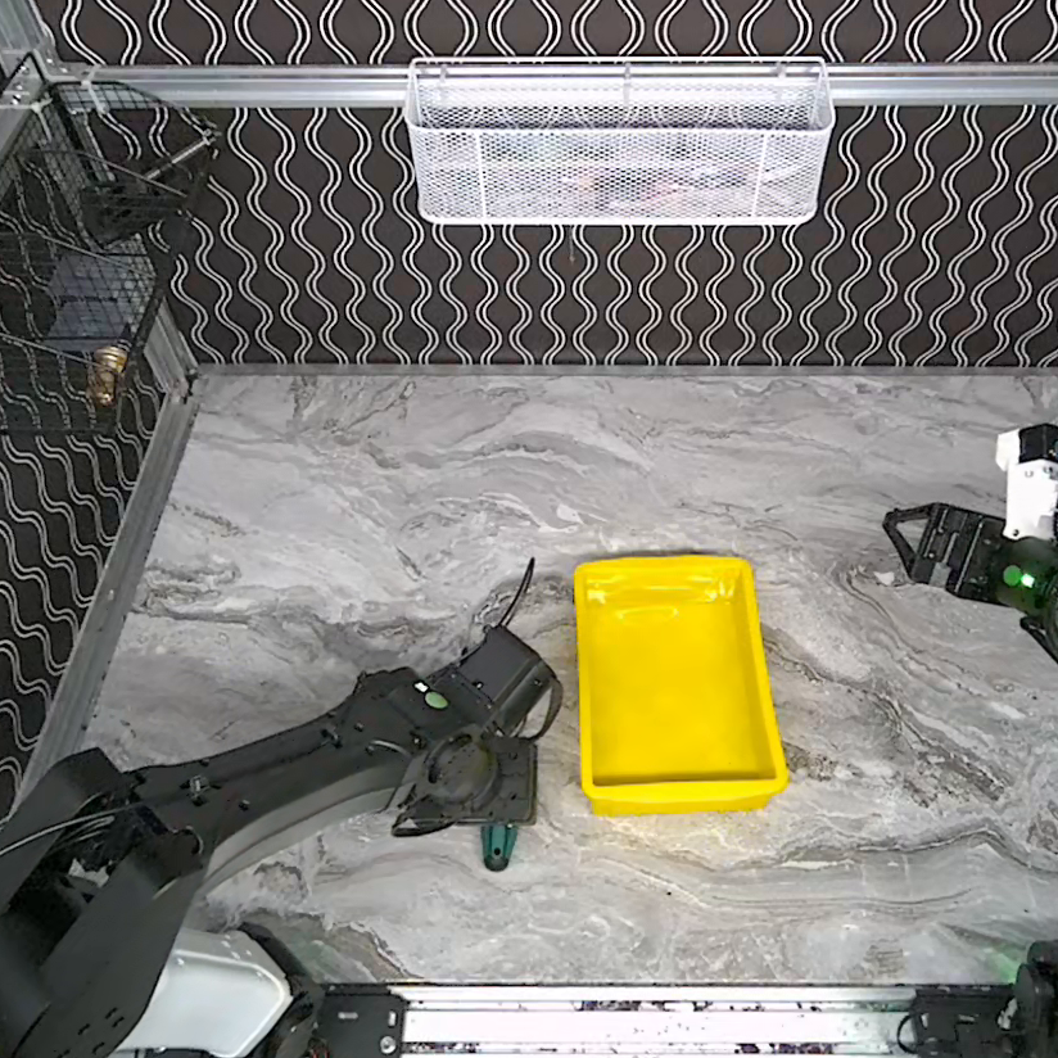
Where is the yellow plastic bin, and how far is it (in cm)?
(676, 691), 93.5 cm
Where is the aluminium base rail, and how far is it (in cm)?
(460, 1048), 76.8 cm
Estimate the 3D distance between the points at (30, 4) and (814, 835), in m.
1.058
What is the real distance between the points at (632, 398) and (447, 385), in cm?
23.6
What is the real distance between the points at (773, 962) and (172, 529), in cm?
76.3
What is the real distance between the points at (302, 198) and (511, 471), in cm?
39.2
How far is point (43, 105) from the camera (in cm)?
90.1
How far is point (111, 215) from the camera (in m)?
0.941
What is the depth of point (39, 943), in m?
0.439
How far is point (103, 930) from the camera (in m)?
0.428
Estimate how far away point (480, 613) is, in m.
1.011
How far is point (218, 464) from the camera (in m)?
1.145
